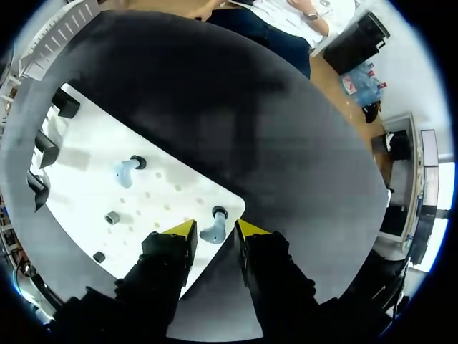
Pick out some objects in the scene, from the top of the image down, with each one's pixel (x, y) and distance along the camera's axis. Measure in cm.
light blue plastic part: [123, 170], 8.6 cm
black ring: [216, 209], 12.3 cm
gray nut: [112, 218], 10.3 cm
light blue plastic part: [215, 233], 9.1 cm

